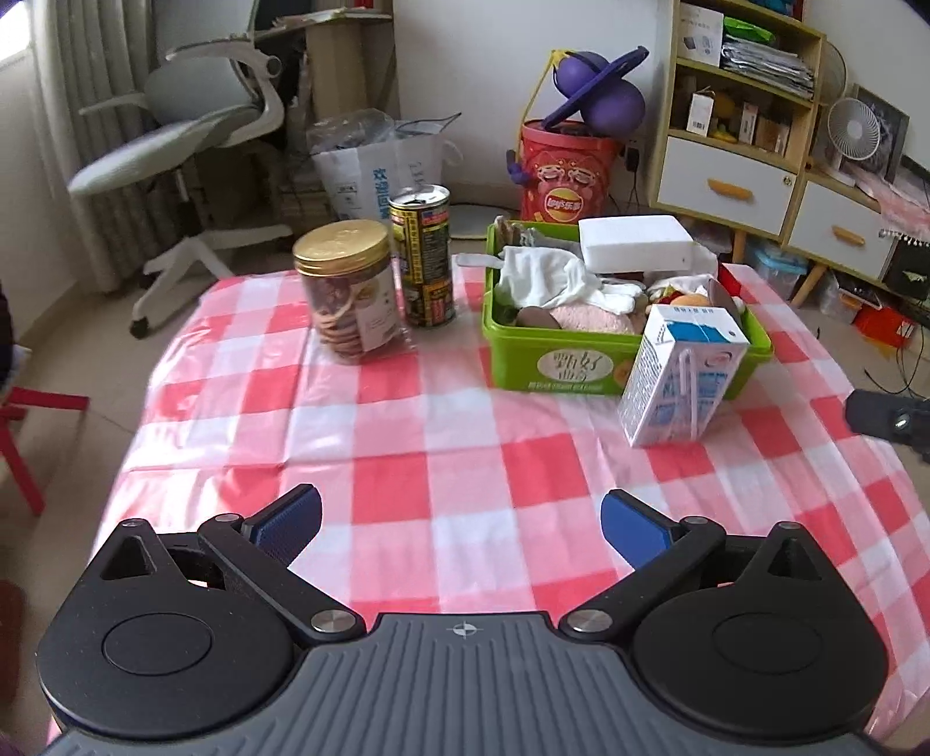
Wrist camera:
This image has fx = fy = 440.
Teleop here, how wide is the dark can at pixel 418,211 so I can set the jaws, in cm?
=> 4.5 cm.
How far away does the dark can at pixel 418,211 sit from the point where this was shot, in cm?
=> 33.9 cm.
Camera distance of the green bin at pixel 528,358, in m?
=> 0.332 m.
